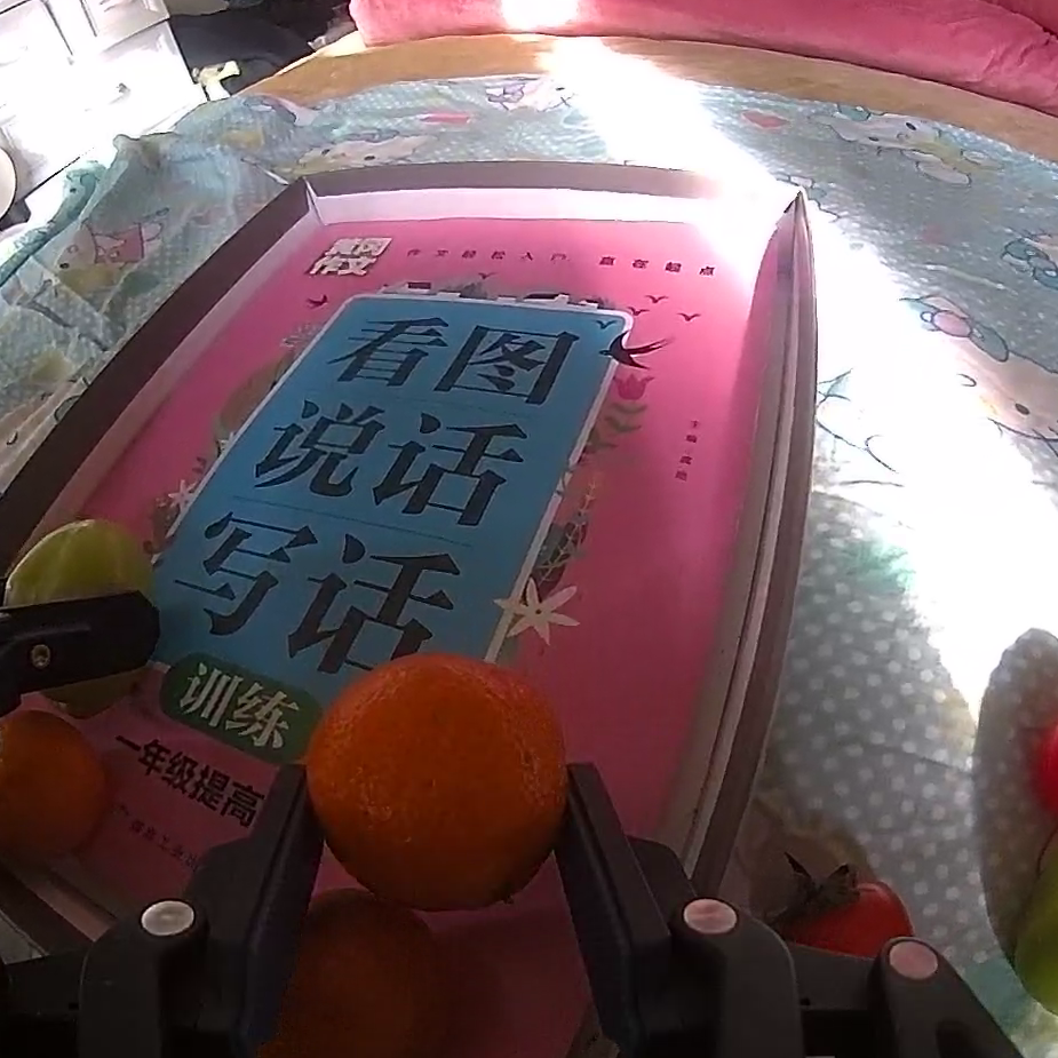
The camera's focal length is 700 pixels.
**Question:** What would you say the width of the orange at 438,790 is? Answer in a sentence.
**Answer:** The orange at 438,790 has a width of 1.5 in.

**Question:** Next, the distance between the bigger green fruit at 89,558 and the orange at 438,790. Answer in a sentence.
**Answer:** The Euclidean distance from the bigger green fruit at 89,558 to the orange at 438,790 measures 4.7 in.

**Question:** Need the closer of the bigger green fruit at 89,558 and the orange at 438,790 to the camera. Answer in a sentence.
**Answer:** Comparing how far the bigger green fruit at 89,558 and the orange at 438,790 are from the camera, the nearer is the orange.

